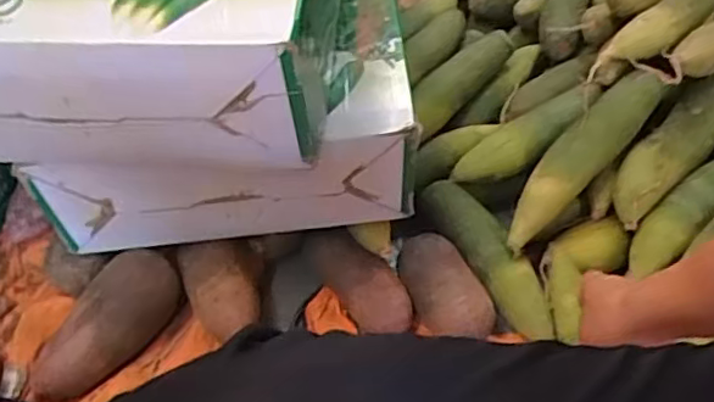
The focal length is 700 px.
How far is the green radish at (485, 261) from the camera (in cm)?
75.5
